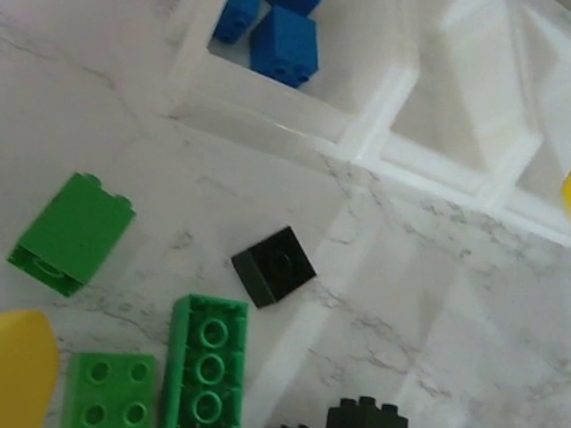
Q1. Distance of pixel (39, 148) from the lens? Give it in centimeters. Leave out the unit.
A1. 25.9

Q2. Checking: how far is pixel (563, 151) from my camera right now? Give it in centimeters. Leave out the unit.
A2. 45.8

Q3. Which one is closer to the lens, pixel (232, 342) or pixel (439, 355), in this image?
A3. pixel (232, 342)

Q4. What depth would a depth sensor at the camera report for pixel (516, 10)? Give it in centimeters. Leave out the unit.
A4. 40.5

